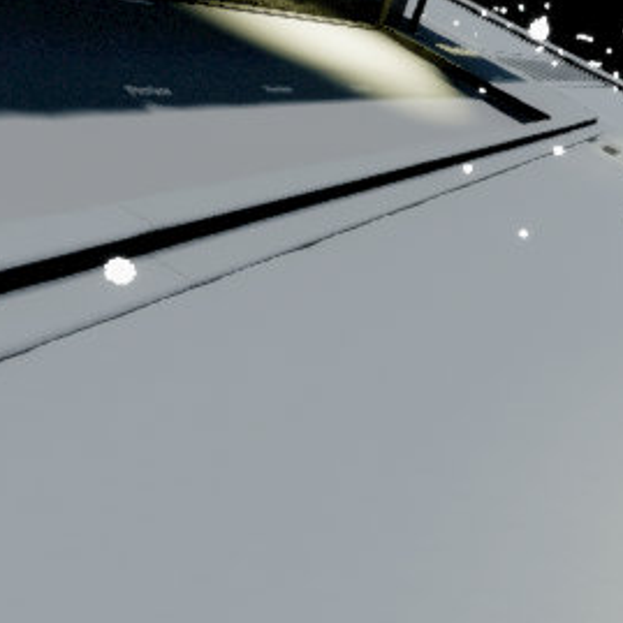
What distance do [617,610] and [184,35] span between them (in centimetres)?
962

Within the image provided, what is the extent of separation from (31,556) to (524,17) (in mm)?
42172

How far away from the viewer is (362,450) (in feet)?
14.7

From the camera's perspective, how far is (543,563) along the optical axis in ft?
13.4

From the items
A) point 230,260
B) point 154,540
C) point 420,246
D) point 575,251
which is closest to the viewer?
point 154,540

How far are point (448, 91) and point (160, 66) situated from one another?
8694 millimetres

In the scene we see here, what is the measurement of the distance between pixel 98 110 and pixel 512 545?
6004 millimetres

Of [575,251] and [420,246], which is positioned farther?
[575,251]

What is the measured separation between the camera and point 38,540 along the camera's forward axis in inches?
132

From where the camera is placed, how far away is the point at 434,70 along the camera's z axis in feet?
57.8

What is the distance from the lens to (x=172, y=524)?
362 cm

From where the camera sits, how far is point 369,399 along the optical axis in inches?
196

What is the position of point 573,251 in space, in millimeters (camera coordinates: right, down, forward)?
(3527, -815, 9514)

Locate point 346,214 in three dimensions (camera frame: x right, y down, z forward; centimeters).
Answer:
(40, -96, 755)

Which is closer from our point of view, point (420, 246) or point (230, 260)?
point (230, 260)

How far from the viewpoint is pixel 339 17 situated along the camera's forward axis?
56.9 ft

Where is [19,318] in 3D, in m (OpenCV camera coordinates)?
(-1.54, 0.05, 4.52)

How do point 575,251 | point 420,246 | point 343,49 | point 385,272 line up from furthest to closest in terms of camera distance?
point 343,49 > point 575,251 > point 420,246 > point 385,272

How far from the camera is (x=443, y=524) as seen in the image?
4.12m

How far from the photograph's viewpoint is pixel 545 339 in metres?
6.80

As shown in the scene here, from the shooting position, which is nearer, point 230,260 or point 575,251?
point 230,260

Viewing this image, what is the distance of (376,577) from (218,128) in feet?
21.5

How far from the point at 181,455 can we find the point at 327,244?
335 centimetres
